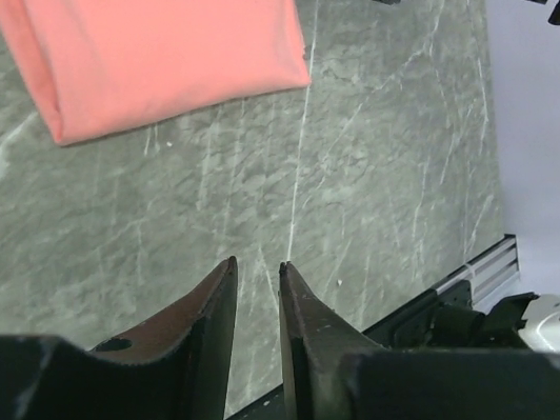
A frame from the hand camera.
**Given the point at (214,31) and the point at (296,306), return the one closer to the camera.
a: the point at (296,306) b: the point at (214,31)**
a

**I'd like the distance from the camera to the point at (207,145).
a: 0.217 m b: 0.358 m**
b

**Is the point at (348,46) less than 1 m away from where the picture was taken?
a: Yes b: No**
a

